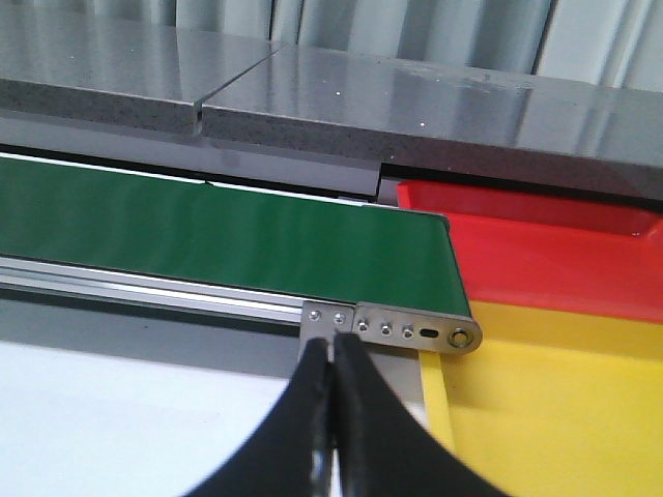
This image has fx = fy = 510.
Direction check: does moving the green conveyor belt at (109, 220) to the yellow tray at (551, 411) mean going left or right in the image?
right
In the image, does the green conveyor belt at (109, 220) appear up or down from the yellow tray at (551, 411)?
up
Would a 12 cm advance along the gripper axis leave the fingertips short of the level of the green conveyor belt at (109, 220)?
yes
